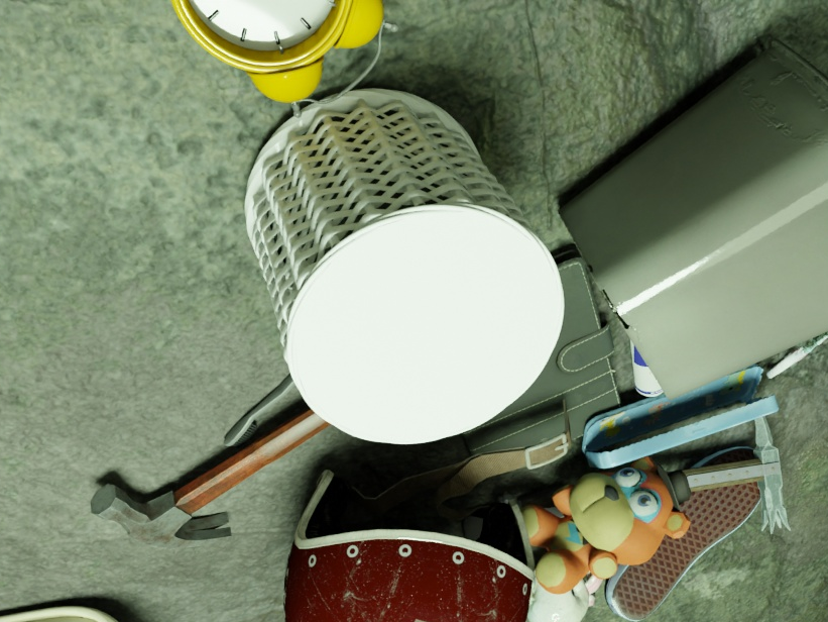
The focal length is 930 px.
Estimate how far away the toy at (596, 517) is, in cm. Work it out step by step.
Edges: (536, 581), (687, 516)
Actual span across the line of sight ≈ 16.1 cm
Apparent span = √((687 - 536)² + (581 - 516)²) = 164 px
Distance = focal length × actual span / apparent span = 930 × 16.1 / 164 = 91.3 cm
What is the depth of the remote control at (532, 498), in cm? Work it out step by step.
Edges: (461, 524), (552, 499)
Actual span across the line of sight ≈ 10.0 cm
Apparent span = √((552 - 461)² + (524 - 499)²) = 94 px
Distance = focal length × actual span / apparent span = 930 × 10.0 / 94 = 98.9 cm
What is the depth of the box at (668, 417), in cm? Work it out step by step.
Edges: (586, 457), (774, 397)
Actual span across the line of sight ≈ 20.3 cm
Apparent span = √((774 - 586)² + (457 - 397)²) = 197 px
Distance = focal length × actual span / apparent span = 930 × 20.3 / 197 = 95.8 cm
